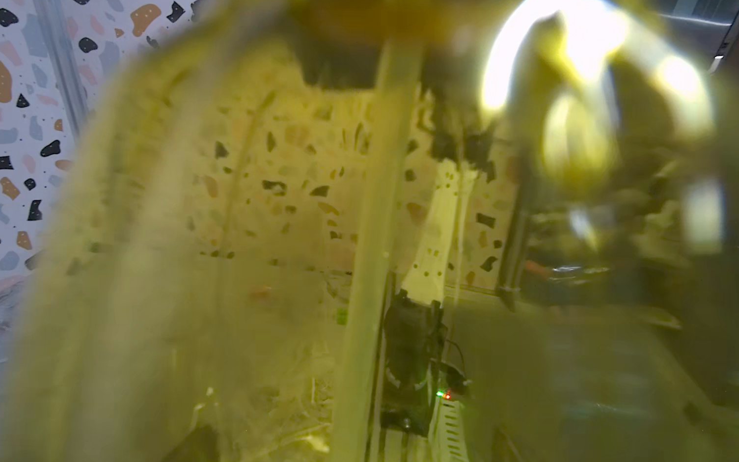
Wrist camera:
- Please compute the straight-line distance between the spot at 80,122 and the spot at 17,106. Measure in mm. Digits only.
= 110
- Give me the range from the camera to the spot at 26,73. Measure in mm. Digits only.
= 627
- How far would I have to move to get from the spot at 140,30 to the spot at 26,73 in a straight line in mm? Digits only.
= 221
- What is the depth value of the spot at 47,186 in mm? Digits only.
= 684
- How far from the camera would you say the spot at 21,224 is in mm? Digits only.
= 639
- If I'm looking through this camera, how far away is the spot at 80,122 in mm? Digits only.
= 724
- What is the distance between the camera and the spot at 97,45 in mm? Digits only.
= 686
